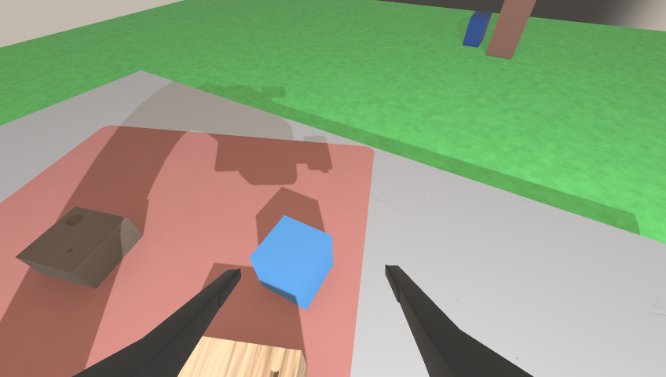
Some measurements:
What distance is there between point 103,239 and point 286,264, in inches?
8 inches

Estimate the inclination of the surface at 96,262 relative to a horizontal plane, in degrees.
90°

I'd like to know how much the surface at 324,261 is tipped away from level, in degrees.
90°

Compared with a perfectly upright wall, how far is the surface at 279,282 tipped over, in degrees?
0°

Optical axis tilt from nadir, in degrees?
44°

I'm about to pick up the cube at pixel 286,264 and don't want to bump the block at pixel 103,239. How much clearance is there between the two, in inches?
6 inches

